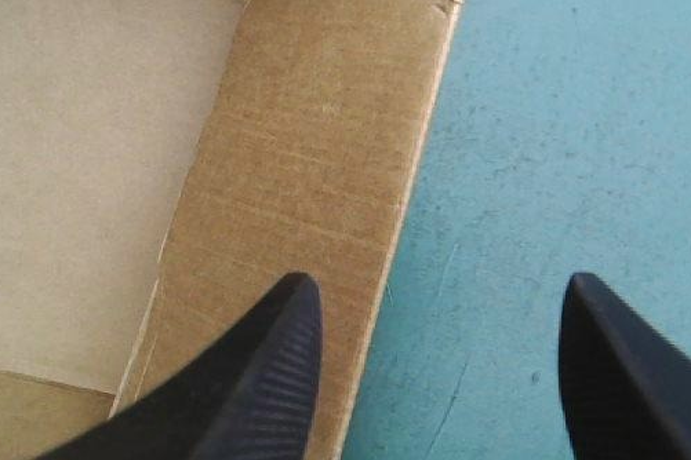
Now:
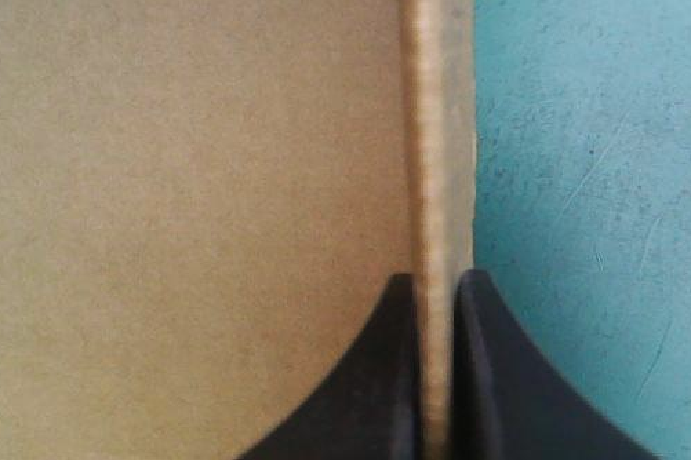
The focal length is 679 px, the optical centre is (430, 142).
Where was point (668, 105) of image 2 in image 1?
[472, 109]
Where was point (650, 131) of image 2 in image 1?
[451, 140]
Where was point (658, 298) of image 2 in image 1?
[455, 336]
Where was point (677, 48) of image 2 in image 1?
[484, 41]
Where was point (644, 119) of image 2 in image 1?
[446, 125]
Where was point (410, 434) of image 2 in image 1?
on the gripper
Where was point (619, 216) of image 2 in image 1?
[415, 242]
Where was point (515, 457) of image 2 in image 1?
on the gripper
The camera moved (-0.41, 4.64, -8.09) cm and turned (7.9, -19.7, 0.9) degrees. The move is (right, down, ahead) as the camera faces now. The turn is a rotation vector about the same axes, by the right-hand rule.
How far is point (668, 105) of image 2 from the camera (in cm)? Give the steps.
In image 1: (472, 109)
Lens distortion: small
Corrected for the turn = (472, 109) rotated by (-7.9, 19.7, -0.9) degrees = (723, 202)
Parallax in y = 202 - 105 = 97 px
Pixels from centre = 202 - 142 = 60 px
Depth = (focal length * move down - pixels from centre * move ahead) / parallax = (679 * 4.64 - 60 * (-8.09)) / 97 = (3150.56 - (-485.4)) / 97 = 3635.96 / 97 = 37.5 cm
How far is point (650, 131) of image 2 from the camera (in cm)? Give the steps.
In image 1: (451, 140)
Lens distortion: small
Corrected for the turn = (451, 140) rotated by (-7.9, 19.7, -0.9) degrees = (700, 236)
Parallax in y = 236 - 131 = 105 px
Pixels from centre = 236 - 142 = 94 px
Depth = (focal length * move down - pixels from centre * move ahead) / parallax = (679 * 4.64 - 94 * (-8.09)) / 105 = (3150.56 - (-760.46)) / 105 = 3911.02 / 105 = 37.2 cm
